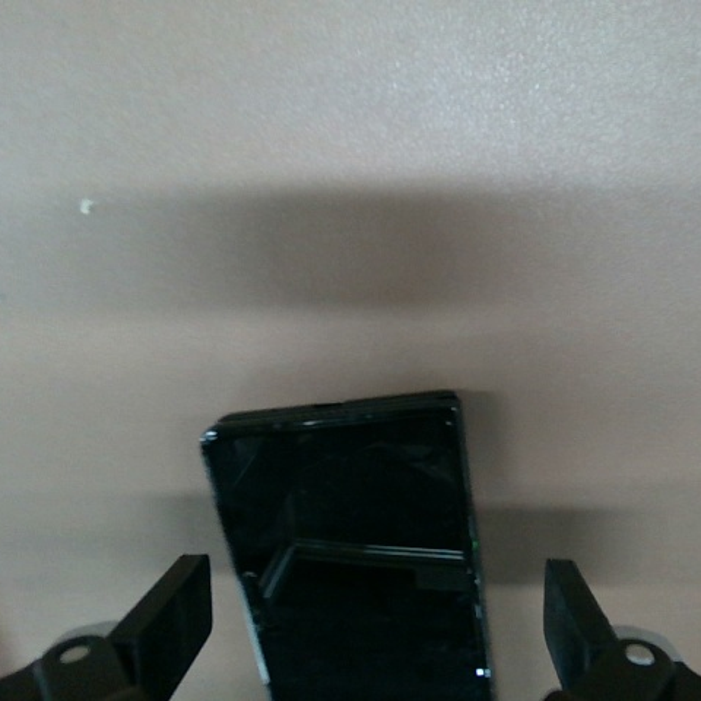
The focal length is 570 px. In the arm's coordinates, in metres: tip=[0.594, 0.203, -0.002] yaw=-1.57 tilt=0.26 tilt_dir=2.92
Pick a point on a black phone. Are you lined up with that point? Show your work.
Black phone: pixel (343, 500)
Going straight down, the gripper lands at: (379, 570)
Error right in the image ≈ -0.008 m
Error up in the image ≈ 0.025 m
Image right, in the arm's axes = (cos(yaw), sin(yaw)) = (cos(-1.57), sin(-1.57)) = (0.001, -1.000)
Image up, in the arm's axes = (-sin(yaw), cos(yaw)) = (1.000, 0.001)
Move = error right · image right + error up · image up = -0.008 · (0.001, -1.000) + 0.025 · (1.000, 0.001) = (0.025, 0.008) m
Target = tip + move = (0.594, 0.203) + (0.025, 0.008) = (0.619, 0.211) m
Length of the move = √(0.025² + 0.008²) = 0.026 m
Lined up (within 0.02 m)? 0.026 ≥ 0.02, so no
